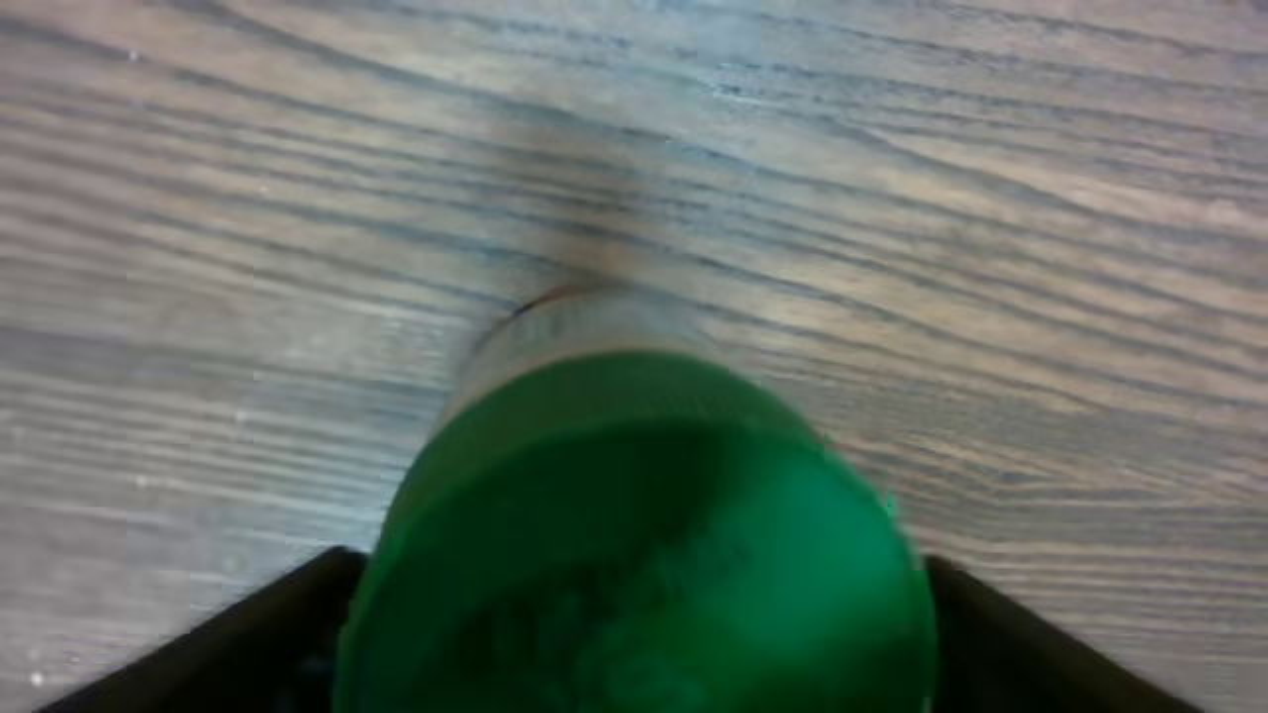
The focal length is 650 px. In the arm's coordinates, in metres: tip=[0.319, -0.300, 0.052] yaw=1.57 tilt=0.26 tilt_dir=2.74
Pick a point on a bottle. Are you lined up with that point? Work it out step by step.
Bottle: pixel (634, 535)
Going straight down, the gripper lands at: (606, 447)
Gap right in the picture ≈ -0.002 m
Gap up in the picture ≈ 0.023 m (measured in the arm's xy plane; from this camera angle, the point appears below the landing spot)
Picture right, in the arm's axes = (cos(yaw), sin(yaw)) = (cos(1.57), sin(1.57)) = (0.001, 1.000)
Picture up, in the arm's axes = (-sin(yaw), cos(yaw)) = (-1.000, 0.001)
Move = gap right · picture right + gap up · picture up = -0.002 · (0.001, 1.000) + 0.023 · (-1.000, 0.001) = (-0.023, -0.002) m
Target = tip + move = (0.319, -0.300) + (-0.023, -0.002) = (0.296, -0.302) m
Distance to move = √((-0.023)² + (-0.002)²) = 0.023 m
Lined up (within 0.02 m)? 0.023 ≥ 0.02, so no
